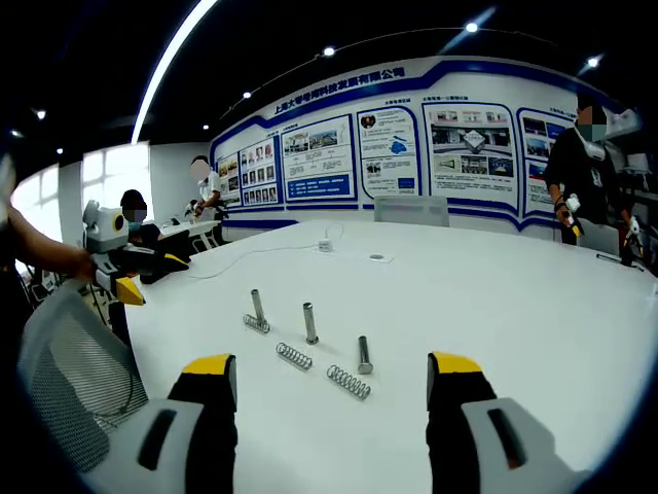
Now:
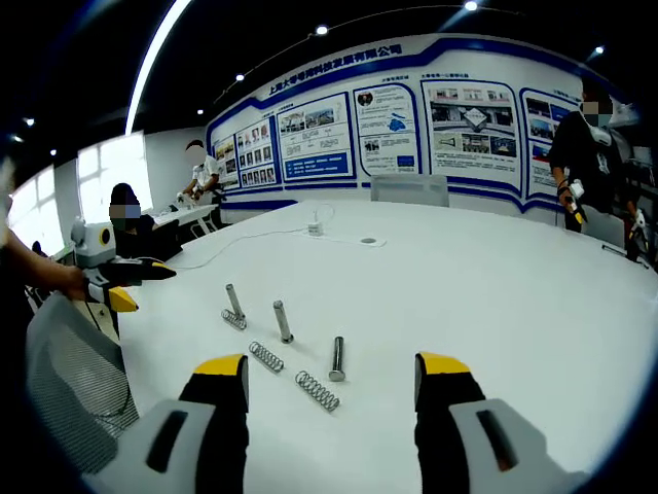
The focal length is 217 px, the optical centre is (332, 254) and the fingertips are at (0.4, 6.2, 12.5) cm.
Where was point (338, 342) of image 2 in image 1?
[361, 341]
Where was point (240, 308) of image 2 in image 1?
[262, 313]
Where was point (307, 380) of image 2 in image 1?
[338, 373]
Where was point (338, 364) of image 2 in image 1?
[365, 359]
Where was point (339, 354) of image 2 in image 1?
[365, 351]
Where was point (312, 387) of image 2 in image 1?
[343, 379]
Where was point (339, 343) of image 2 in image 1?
[363, 342]
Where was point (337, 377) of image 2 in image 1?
[367, 369]
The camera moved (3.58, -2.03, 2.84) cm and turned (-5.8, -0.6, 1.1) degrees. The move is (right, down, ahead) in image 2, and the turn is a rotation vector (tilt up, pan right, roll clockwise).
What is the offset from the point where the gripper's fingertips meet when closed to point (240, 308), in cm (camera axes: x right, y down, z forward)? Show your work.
Same point in image 1: (262, 313)
Lens distortion: too large to triangulate
Depth: about 30.3 cm
Right of the camera: about -14.2 cm
Down from the camera: about 8.2 cm
From the fingertips = (right, down, depth) - fingertips = (-14.2, 8.2, 30.3) - (0.4, 6.2, 12.5) = (-14.6, 2.0, 17.8) cm
Would closing now pinch that exact spot? no
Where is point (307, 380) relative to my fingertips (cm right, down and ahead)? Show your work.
Same point in image 1: (338, 373)
Lens distortion: too large to triangulate
Depth: about 19.8 cm
Right of the camera: about -2.6 cm
Down from the camera: about 13.1 cm
From the fingertips = (right, down, depth) - fingertips = (-2.6, 13.1, 19.8) - (0.4, 6.2, 12.5) = (-3.0, 6.9, 7.3) cm
Would closing now pinch that exact spot? no
